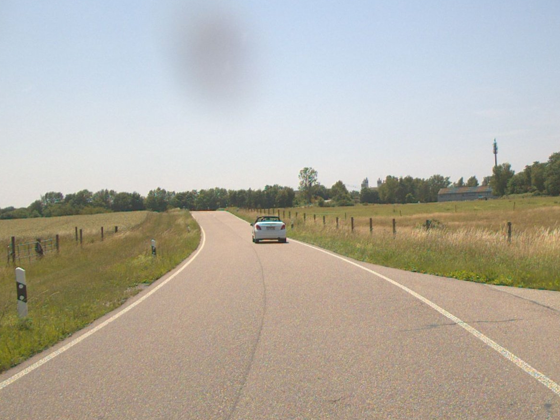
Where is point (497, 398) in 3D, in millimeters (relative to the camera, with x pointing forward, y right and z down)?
(6221, 1783, 1481)

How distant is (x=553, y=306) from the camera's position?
12.5m

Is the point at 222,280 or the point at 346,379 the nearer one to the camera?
the point at 346,379

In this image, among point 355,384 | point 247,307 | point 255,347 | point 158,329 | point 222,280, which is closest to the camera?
point 355,384

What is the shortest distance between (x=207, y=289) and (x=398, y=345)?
942 cm

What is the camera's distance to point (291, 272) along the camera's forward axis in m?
20.9

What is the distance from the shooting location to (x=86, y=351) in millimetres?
10263

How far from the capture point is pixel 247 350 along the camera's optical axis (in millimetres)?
8963

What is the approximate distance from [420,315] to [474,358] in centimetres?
352

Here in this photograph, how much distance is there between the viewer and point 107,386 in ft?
25.7

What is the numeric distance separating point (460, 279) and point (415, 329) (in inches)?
333

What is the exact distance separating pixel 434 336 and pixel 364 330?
1044mm

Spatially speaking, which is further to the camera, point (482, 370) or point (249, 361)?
point (249, 361)

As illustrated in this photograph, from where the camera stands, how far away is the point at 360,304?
13.2 m

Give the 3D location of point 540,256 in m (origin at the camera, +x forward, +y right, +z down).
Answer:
(17.47, 6.04, 1.03)

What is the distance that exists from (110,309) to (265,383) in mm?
8520

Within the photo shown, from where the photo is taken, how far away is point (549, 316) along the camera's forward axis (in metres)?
11.1

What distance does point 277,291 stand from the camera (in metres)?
15.9

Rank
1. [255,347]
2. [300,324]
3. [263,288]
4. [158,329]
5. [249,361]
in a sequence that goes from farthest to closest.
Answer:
1. [263,288]
2. [158,329]
3. [300,324]
4. [255,347]
5. [249,361]

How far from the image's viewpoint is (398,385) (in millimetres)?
6803

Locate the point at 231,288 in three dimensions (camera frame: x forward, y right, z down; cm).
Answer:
(1733, -106, 166)

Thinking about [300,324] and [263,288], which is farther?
[263,288]

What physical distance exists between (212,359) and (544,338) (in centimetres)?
400
